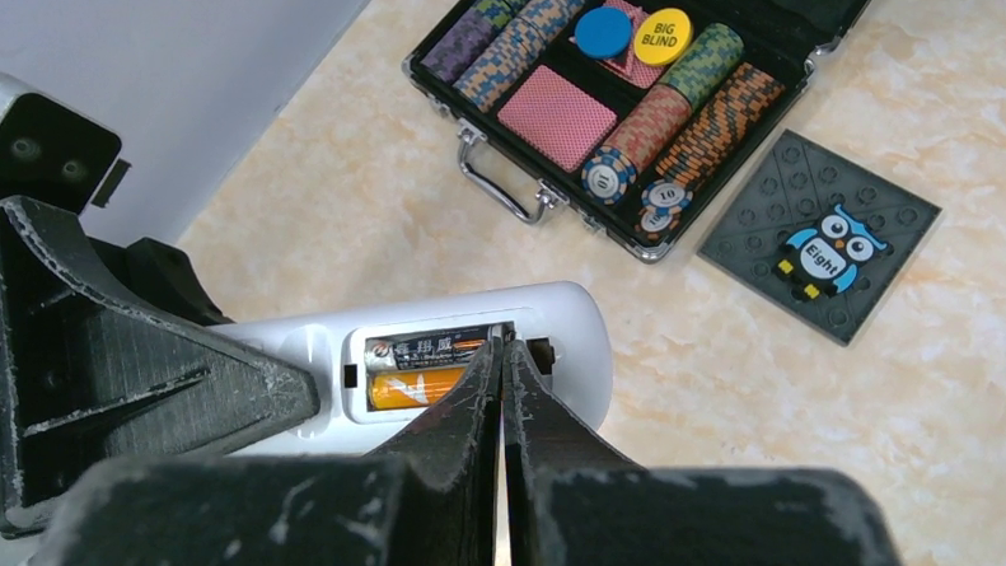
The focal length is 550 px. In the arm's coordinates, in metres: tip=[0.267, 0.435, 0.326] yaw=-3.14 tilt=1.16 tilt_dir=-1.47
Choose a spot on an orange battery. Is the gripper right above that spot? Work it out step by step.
Orange battery: at (402, 391)
Going straight down, the gripper lands at: (590, 407)
Gap right in the picture ≈ -0.029 m
Gap up in the picture ≈ -0.011 m, ignoring height (the point only appears above the landing spot because of the viewpoint)
Picture right, in the arm's axes = (cos(yaw), sin(yaw)) = (cos(-3.14), sin(-3.14)) = (-1.000, -0.002)
Picture up, in the arm's axes = (-sin(yaw), cos(yaw)) = (0.002, -1.000)
Move = gap right × picture right + gap up × picture up = -0.029 × (-1.000, -0.002) + (-0.011) × (0.002, -1.000) = (0.029, 0.011) m
New position = tip + move = (0.267, 0.435) + (0.029, 0.011) = (0.296, 0.446) m
Length of the move = √(0.029² + 0.011²) = 0.031 m
Lined up (within 0.02 m)? 0.031 ≥ 0.02, so no
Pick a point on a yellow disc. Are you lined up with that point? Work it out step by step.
Yellow disc: at (664, 34)
Going straight down, the gripper lands at: (590, 407)
Gap right in the picture ≈ 0.075 m
Gap up in the picture ≈ 0.303 m
Picture right, in the arm's axes = (cos(yaw), sin(yaw)) = (cos(-3.14), sin(-3.14)) = (-1.000, -0.002)
Picture up, in the arm's axes = (-sin(yaw), cos(yaw)) = (0.002, -1.000)
Move = gap right × picture right + gap up × picture up = 0.075 × (-1.000, -0.002) + 0.303 × (0.002, -1.000) = (-0.074, -0.303) m
New position = tip + move = (0.267, 0.435) + (-0.074, -0.303) = (0.193, 0.132) m
Length of the move = √((-0.074)² + (-0.303)²) = 0.312 m
Lined up (within 0.02 m)? 0.312 ≥ 0.02, so no
